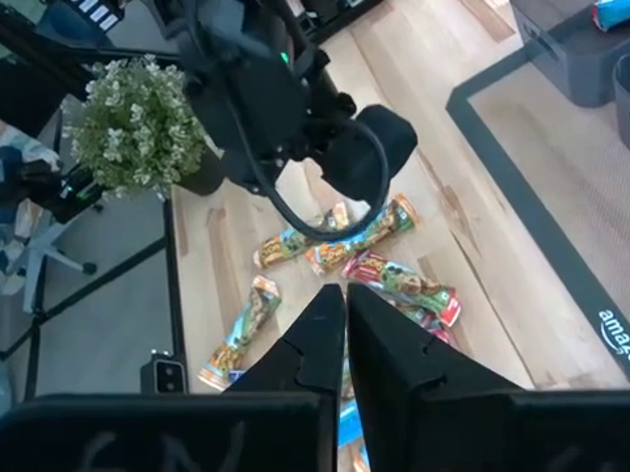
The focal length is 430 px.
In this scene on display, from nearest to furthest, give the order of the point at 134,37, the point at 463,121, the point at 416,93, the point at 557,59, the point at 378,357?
the point at 378,357 → the point at 557,59 → the point at 463,121 → the point at 416,93 → the point at 134,37

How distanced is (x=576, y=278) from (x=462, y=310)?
0.100 m

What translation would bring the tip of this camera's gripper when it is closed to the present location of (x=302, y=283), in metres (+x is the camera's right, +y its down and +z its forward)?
(-0.024, 0.039, 0.398)

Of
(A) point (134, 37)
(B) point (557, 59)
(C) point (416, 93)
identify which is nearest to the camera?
(B) point (557, 59)

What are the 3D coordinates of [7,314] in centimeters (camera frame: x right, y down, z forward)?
(-177.0, 45.0, 241.7)

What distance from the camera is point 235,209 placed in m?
0.617

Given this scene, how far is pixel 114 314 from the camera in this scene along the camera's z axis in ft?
6.448

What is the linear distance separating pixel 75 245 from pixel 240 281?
2.206 metres

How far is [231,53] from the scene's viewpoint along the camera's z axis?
0.216 metres

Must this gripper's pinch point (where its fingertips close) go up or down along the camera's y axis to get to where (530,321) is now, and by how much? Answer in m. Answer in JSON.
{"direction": "down", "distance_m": 0.058}

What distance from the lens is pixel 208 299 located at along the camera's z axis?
22.45 inches

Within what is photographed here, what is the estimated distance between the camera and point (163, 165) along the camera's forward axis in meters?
0.520

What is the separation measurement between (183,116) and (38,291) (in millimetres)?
2302

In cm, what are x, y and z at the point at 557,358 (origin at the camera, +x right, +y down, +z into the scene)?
(20.1, 10.2, 35.4)

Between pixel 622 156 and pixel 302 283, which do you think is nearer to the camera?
pixel 622 156

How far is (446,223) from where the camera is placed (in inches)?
17.69

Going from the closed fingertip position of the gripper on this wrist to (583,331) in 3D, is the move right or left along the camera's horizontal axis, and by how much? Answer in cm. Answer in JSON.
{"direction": "right", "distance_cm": 21.2}

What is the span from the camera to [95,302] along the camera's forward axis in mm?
2078

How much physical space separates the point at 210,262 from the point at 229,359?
15.9 centimetres

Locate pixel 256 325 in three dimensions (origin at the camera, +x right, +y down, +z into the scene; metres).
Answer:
(-0.068, 0.104, 0.497)

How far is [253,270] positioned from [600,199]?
0.384m

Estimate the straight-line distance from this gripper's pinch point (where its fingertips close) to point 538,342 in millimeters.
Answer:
322

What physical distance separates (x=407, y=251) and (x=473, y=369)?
1.314ft

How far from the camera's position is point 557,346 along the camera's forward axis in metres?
0.357

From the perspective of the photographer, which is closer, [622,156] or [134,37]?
[622,156]

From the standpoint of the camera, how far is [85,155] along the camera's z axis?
0.526 m

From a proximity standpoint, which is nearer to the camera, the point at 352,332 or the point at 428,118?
the point at 352,332
